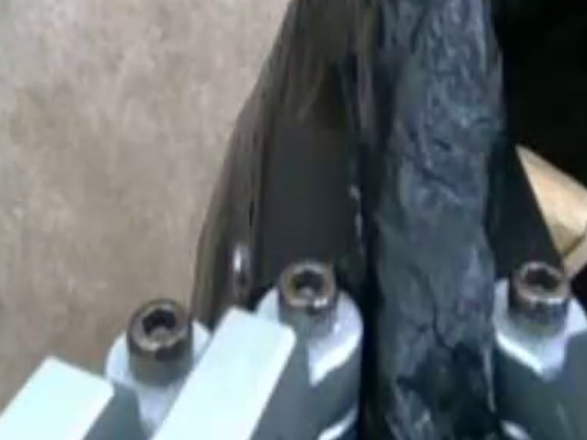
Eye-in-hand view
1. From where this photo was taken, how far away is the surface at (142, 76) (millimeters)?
589mm
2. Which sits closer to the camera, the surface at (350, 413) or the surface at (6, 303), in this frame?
the surface at (350, 413)
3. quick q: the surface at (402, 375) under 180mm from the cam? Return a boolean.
true
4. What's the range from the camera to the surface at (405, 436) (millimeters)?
81mm
